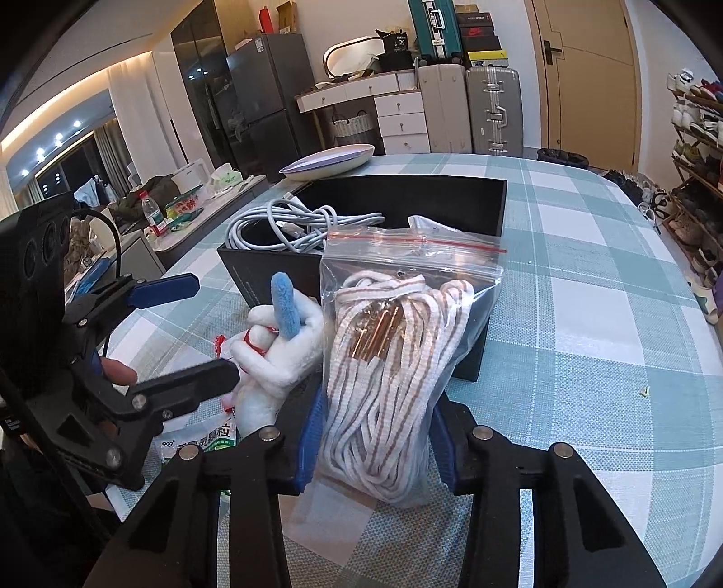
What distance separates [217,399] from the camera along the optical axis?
0.170 metres

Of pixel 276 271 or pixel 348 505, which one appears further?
pixel 276 271

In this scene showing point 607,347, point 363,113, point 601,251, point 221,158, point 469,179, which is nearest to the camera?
point 607,347

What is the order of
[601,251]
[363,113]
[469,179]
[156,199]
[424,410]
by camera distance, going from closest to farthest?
1. [424,410]
2. [469,179]
3. [601,251]
4. [156,199]
5. [363,113]

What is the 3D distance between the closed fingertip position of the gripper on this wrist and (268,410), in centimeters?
5.9

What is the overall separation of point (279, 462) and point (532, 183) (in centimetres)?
44.4

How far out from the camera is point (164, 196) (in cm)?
135.3

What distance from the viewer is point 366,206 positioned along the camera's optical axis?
232mm

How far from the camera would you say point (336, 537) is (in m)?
0.100

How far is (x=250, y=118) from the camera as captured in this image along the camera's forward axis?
1867mm

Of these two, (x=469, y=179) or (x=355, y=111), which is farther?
(x=355, y=111)

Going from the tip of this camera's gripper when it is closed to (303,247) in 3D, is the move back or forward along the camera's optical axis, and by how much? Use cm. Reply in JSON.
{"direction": "forward", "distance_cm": 6.2}

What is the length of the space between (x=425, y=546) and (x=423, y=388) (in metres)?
0.080

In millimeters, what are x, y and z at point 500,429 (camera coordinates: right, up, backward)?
(66, -61, -126)

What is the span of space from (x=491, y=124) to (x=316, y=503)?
6.471 ft

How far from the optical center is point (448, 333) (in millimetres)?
94

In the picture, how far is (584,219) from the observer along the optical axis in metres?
0.249

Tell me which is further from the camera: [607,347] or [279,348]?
[607,347]

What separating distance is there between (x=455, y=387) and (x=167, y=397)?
0.146 meters

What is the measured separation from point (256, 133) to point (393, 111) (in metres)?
1.296

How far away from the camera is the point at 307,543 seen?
3.89 inches

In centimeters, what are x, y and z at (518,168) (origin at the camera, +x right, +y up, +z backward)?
(24.7, 24.9, -38.5)

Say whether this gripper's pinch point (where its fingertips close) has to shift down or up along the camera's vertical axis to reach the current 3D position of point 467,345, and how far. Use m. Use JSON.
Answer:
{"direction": "up", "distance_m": 0.025}

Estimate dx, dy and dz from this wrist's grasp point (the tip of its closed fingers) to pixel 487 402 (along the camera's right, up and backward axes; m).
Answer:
(0.061, -0.013, -0.009)

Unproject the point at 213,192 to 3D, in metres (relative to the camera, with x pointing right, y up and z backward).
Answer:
(-0.763, 0.570, -1.063)

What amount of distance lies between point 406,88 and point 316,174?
5.326ft

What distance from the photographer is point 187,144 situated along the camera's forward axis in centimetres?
231.3
